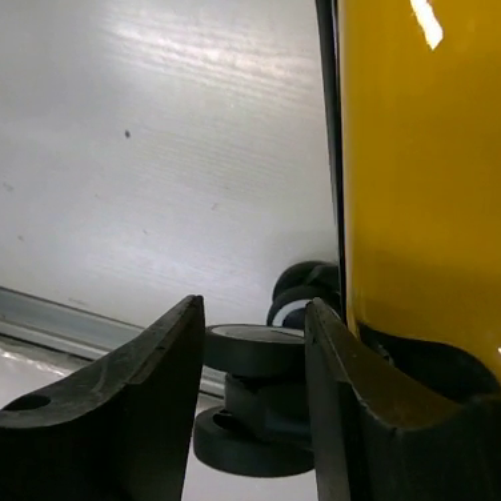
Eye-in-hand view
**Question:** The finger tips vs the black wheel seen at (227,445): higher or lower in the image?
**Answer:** In the image, the finger tips appear higher than the black wheel seen at (227,445).

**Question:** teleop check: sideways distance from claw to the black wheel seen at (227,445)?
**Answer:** Should be 0.010 m to the left.

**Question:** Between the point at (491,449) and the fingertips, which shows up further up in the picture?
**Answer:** In the picture, the fingertips appear further up.

